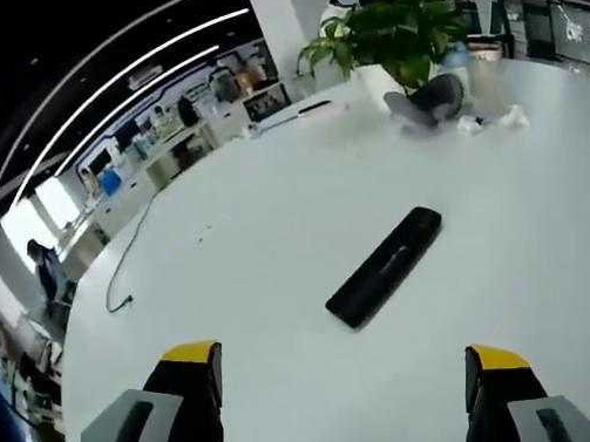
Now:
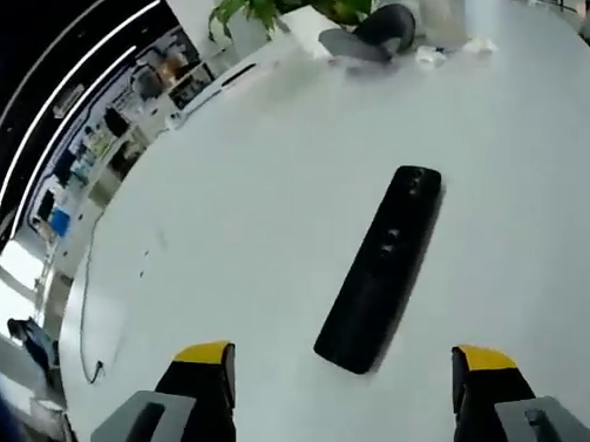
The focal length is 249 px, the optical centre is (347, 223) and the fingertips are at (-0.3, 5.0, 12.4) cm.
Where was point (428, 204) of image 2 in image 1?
[428, 234]
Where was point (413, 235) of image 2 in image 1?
[409, 252]
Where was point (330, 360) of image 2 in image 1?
[335, 315]
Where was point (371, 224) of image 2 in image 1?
[386, 239]
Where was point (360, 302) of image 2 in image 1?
[365, 284]
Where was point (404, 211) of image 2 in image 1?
[410, 235]
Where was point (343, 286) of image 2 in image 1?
[356, 272]
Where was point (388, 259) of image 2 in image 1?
[391, 262]
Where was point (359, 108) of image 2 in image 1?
[403, 160]
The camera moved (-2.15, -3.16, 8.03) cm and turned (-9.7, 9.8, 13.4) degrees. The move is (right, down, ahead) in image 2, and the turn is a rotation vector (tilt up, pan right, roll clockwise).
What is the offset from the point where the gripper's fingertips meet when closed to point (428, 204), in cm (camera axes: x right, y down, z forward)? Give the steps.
In image 1: (428, 234)
Lens distortion: small
Without the rotation = (428, 234) rotated by (9.7, -9.8, -13.4) degrees = (379, 179)
Parallax in x = 379 - 428 = -49 px
Pixels from centre = 379 - 347 = 32 px
Depth = (focal length * move right - pixels from centre * move ahead) / parallax = (249 * (-2.15) - 32 * 8.03) / (-49) = (-535.35 - 256.96) / (-49) = -792.31 / (-49) = 16.2 cm
Right of the camera ~ 5.5 cm
Down from the camera ~ -1.3 cm
Offset = (right, down, depth) - fingertips = (5.5, -1.3, 16.2) - (-0.3, 5.0, 12.4) = (5.8, -6.3, 3.8) cm
Would closing now pinch that exact spot? no
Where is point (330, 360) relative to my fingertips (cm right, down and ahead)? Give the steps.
In image 1: (335, 315)
Lens distortion: too large to triangulate
Estimated depth ~ 13.1 cm
Right of the camera ~ -1.0 cm
Down from the camera ~ 8.1 cm
Offset = (right, down, depth) - fingertips = (-1.0, 8.1, 13.1) - (-0.3, 5.0, 12.4) = (-0.7, 3.1, 0.7) cm
Would closing now pinch that exact spot? no
